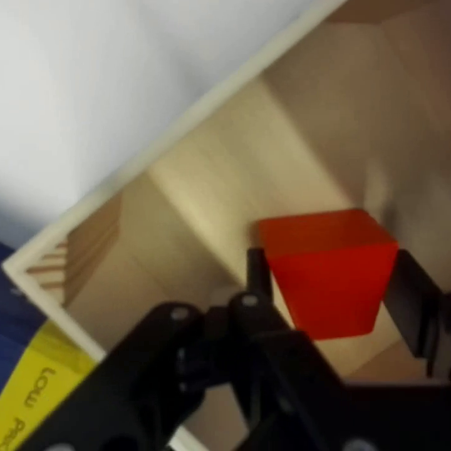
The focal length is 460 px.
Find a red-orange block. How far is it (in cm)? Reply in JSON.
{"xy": [329, 249], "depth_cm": 15.1}
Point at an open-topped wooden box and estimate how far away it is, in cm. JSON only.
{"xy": [379, 124], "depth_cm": 16.9}
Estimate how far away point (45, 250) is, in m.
0.110
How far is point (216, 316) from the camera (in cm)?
12.7
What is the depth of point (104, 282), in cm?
14.6
